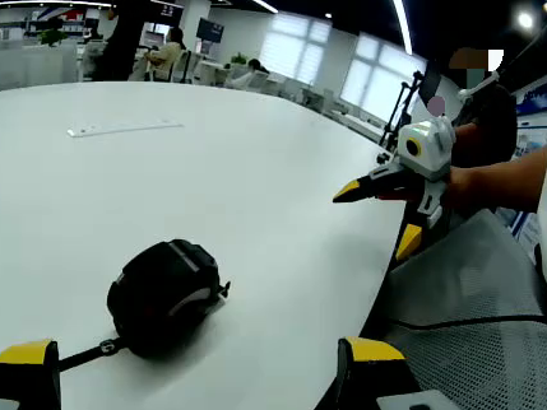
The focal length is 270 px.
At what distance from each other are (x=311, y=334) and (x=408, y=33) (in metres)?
5.457

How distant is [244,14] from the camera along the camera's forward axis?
575.6 centimetres

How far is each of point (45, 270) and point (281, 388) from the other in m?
0.244

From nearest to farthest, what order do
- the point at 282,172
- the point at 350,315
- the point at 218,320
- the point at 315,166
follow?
the point at 218,320, the point at 350,315, the point at 282,172, the point at 315,166

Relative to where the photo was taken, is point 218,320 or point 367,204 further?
point 367,204

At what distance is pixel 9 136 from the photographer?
0.317m

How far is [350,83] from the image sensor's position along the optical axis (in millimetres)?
5151

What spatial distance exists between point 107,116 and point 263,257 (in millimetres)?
501

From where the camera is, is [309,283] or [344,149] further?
[344,149]

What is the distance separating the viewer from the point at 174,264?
167 mm

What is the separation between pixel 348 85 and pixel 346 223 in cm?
553.8

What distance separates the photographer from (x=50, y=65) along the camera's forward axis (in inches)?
27.58

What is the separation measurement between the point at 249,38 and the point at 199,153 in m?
6.850

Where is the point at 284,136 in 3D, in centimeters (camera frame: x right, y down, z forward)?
(3.9, -20.6, 80.8)

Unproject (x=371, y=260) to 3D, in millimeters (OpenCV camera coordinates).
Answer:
(160, 86, 407)

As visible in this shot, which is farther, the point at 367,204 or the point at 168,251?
the point at 367,204

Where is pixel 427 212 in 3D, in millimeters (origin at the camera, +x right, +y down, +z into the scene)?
(210, 8, 322)

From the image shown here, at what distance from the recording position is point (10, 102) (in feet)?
1.430

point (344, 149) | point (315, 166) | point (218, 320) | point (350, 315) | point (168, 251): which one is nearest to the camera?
point (168, 251)

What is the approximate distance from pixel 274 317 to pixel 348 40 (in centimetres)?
608.1

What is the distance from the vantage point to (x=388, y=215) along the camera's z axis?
591 mm

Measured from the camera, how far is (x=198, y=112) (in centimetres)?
74.3

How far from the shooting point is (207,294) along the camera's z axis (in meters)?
0.187
